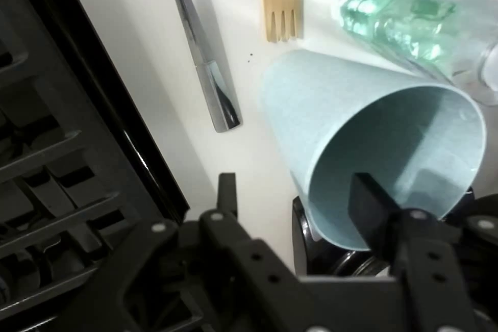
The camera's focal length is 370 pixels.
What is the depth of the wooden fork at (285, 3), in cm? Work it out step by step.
Actual size ≈ 2.8 cm
Endpoints: (262, 3), (303, 3)
Apparent size = 303 - 262 = 41 px
Depth = focal length · actual size / apparent size = 370 · 2.8 / 41 = 25.3 cm
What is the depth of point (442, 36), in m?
0.183
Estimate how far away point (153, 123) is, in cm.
27.0
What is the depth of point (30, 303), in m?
0.281
